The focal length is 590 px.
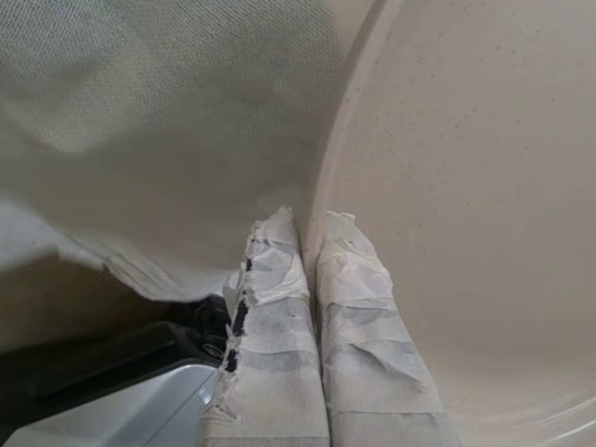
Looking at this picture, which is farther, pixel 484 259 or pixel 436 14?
pixel 484 259

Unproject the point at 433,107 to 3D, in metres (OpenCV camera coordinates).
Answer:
(0.033, -0.029, 0.150)

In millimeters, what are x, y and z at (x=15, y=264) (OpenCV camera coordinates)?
(-311, 45, 622)

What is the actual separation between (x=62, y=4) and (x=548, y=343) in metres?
0.179

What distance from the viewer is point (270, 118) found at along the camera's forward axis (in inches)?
6.33

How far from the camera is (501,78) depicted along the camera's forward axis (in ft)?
0.512

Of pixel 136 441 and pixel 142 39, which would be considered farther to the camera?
pixel 136 441

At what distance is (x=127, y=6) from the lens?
0.505 ft

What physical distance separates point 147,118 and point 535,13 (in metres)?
0.105

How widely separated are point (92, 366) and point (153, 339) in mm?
55

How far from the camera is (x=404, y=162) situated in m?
0.152

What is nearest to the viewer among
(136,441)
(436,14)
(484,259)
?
(436,14)

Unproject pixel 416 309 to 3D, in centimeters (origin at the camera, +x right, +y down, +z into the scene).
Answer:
(3.4, 2.5, 17.2)

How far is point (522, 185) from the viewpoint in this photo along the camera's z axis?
17.2 cm

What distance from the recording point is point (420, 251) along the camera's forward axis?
165mm

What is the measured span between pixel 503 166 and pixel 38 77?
0.132 meters

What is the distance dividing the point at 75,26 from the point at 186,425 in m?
0.401

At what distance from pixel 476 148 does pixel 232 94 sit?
66 millimetres

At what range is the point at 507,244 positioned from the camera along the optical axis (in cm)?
17.8

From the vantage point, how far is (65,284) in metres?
0.656

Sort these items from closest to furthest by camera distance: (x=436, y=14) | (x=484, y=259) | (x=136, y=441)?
(x=436, y=14) → (x=484, y=259) → (x=136, y=441)

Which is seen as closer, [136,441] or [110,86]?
[110,86]

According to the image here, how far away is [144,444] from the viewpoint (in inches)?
18.56
